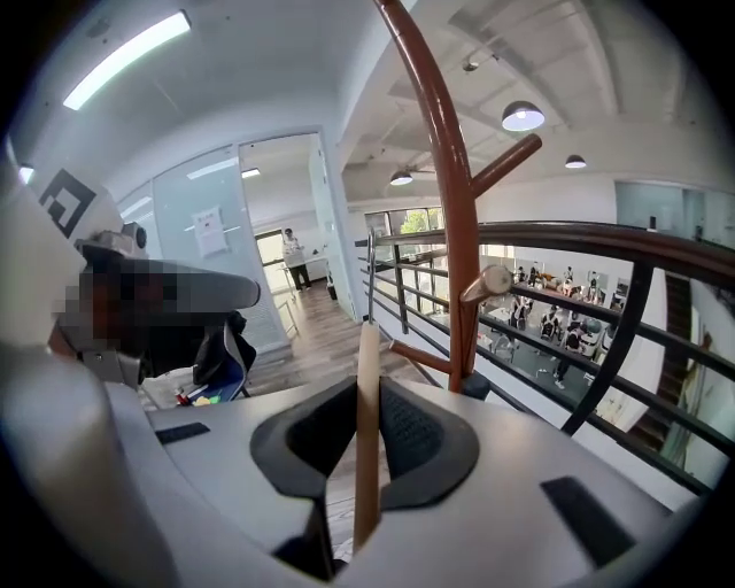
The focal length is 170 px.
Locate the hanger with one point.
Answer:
(365, 426)

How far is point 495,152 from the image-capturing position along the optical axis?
3.961 metres

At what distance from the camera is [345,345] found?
1.757 meters

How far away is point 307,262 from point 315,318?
1.591 meters

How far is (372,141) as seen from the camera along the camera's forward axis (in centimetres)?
330.4

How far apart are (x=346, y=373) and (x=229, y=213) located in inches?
77.24

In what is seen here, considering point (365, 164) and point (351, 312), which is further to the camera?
point (365, 164)

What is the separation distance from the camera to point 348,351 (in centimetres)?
163.5

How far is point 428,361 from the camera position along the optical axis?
0.211 metres

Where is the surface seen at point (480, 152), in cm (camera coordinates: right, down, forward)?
(352.2, -449.8, 407.5)

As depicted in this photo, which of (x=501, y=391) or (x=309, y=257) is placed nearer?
(x=501, y=391)

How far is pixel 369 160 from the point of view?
13.634ft

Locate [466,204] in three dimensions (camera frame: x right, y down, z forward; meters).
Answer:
(0.087, -0.079, 0.135)

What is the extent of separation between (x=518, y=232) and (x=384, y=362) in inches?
50.58

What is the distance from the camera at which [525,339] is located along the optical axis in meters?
0.524

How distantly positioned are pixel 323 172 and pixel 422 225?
210.10 inches

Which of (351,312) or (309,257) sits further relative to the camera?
(309,257)

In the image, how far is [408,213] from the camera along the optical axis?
592.6 cm
